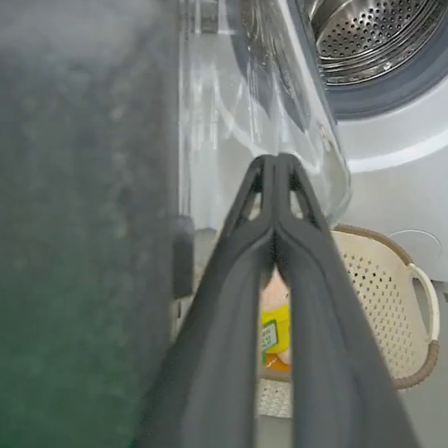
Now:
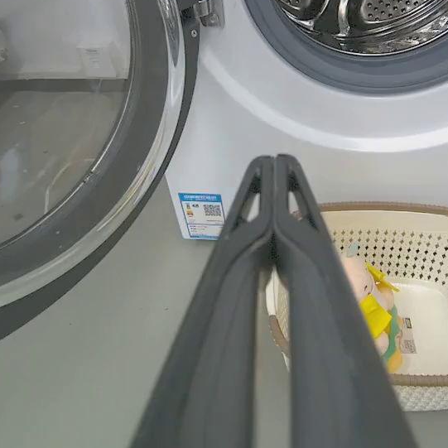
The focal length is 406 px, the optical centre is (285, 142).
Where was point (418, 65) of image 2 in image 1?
[357, 97]
